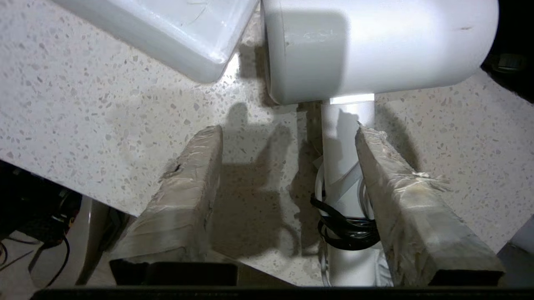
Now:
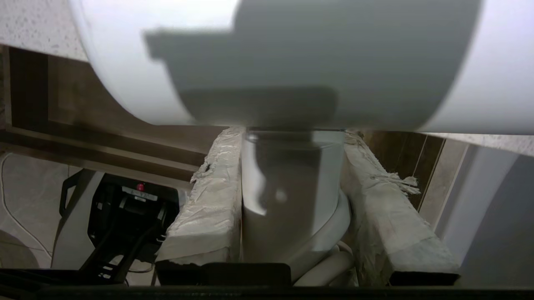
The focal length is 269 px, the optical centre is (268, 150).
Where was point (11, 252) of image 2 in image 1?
out of view
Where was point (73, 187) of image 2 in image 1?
out of view
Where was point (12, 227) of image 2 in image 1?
out of view
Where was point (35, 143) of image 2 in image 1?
out of view
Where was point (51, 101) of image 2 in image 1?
out of view
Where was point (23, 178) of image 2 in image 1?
out of view
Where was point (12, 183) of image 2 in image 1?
out of view
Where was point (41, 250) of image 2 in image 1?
out of view
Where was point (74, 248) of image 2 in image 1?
out of view
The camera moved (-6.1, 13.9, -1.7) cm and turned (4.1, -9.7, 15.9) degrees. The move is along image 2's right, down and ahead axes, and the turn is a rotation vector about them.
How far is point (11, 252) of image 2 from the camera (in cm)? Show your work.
In image 1: out of view, so can't triangulate
Estimated depth ~ 122.9 cm
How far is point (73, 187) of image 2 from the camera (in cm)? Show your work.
In image 1: out of view, so can't triangulate
Estimated depth ~ 93.5 cm
